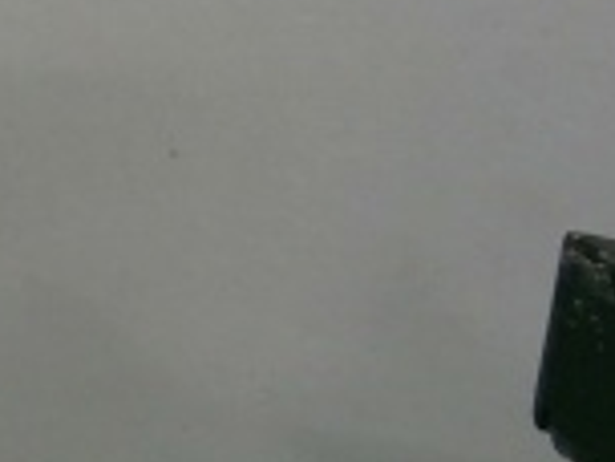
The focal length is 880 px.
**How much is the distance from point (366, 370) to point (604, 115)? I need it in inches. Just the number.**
2.8

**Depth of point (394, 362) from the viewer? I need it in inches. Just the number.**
5.5

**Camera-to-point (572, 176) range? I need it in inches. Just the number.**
6.6

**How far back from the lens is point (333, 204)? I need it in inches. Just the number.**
6.0

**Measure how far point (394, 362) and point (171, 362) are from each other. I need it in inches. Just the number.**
1.3

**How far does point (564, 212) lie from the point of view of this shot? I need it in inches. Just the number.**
6.4

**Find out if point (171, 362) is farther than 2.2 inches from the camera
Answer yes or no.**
Yes.

